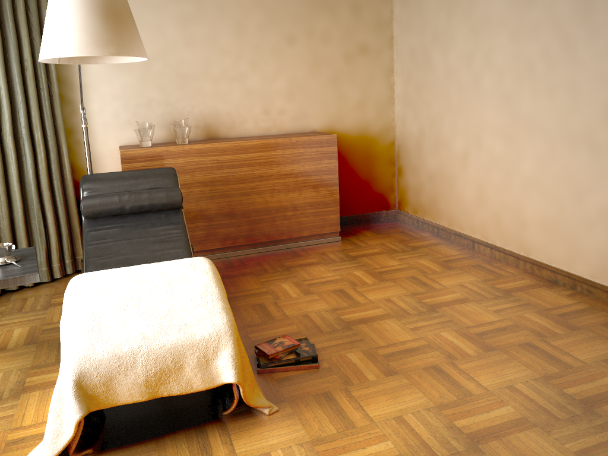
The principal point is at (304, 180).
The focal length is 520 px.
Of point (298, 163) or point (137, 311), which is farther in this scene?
point (298, 163)

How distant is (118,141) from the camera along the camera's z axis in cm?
412

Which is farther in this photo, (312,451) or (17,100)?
(17,100)

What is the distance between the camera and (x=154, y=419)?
2041mm

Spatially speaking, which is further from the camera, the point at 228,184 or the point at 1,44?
the point at 228,184

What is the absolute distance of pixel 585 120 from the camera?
9.64ft

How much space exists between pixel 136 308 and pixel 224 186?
6.68 ft

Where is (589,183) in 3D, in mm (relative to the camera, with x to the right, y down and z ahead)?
(1607, 17, 2954)

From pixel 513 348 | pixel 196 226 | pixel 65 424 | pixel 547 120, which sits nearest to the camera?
pixel 65 424

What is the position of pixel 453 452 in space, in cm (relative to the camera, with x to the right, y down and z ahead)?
(51, 92, 177)

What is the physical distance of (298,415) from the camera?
2024mm

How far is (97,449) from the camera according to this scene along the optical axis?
73.8 inches

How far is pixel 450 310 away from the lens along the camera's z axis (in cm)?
292

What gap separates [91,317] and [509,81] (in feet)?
9.44

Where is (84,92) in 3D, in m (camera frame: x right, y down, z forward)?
(-1.67, -0.67, 3.99)

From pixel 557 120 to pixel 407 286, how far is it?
1.35 metres

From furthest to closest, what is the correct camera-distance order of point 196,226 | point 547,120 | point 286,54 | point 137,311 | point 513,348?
point 286,54 > point 196,226 > point 547,120 > point 513,348 > point 137,311

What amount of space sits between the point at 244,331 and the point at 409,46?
2929mm

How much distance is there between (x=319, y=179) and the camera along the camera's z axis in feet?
14.0

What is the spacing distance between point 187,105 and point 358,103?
1.54m

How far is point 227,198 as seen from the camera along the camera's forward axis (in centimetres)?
402

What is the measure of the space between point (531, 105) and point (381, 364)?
1934 millimetres

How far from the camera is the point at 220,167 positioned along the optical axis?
397cm
